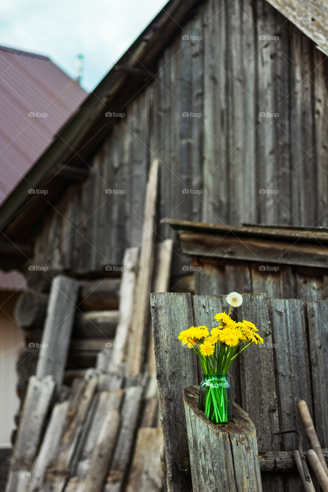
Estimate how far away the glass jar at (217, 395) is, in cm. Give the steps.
Edge pixels: (215, 374), (214, 423)
Actual span ≈ 24.4 cm
Span in the image = √((215 - 214)² + (423 - 374)²) = 49 px
Focal length ≈ 530 px
Depth = focal length · actual span / span in the image = 530 · 24.4 / 49 = 263.9 cm
